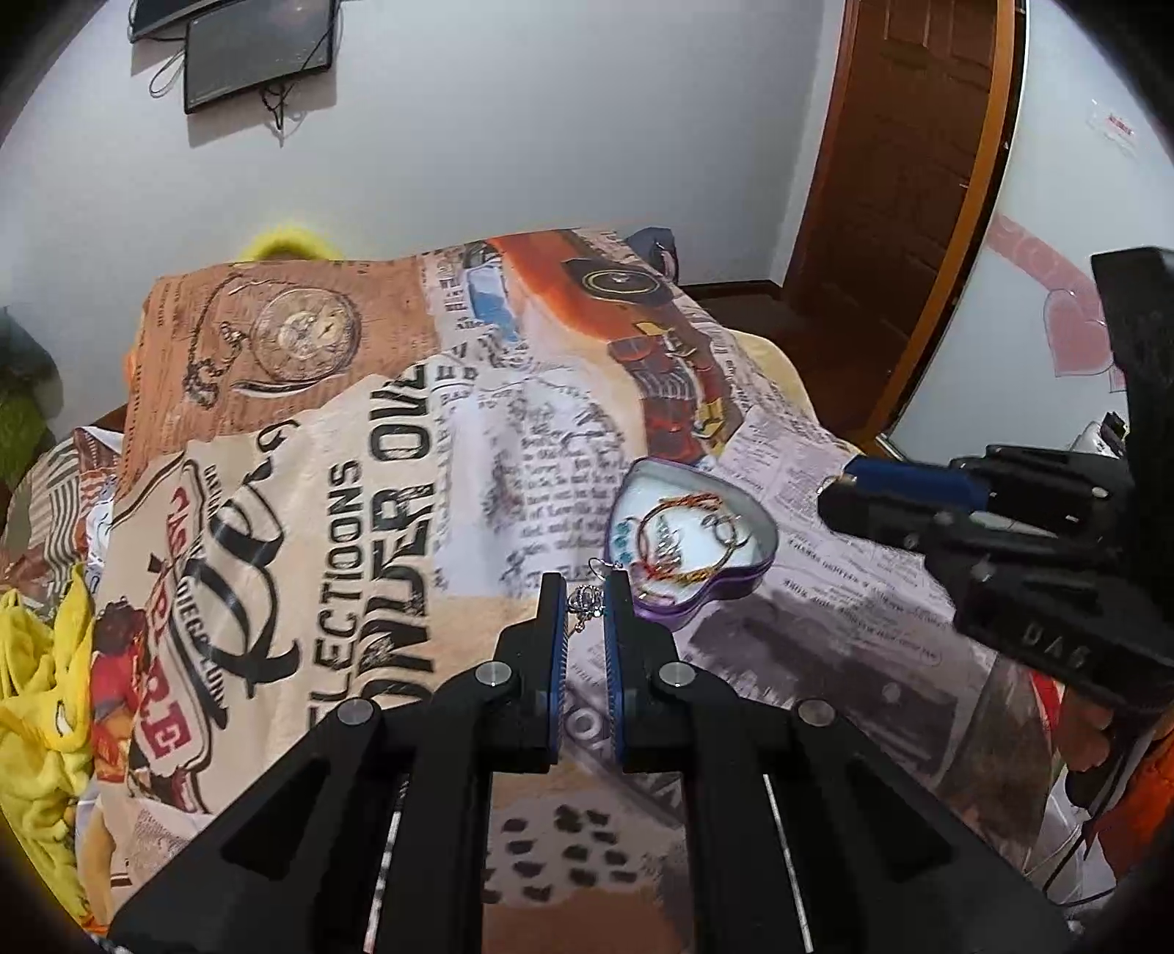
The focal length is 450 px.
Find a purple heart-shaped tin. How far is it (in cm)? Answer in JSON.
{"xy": [732, 580], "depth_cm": 22.9}
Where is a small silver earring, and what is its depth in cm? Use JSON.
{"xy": [587, 599], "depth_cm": 24.1}
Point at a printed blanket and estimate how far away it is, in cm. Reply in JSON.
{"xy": [331, 512], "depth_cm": 24.0}
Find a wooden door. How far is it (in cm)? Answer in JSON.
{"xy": [902, 183], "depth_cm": 116.0}
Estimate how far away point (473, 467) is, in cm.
26.0
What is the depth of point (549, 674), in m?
0.08
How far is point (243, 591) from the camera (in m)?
0.20
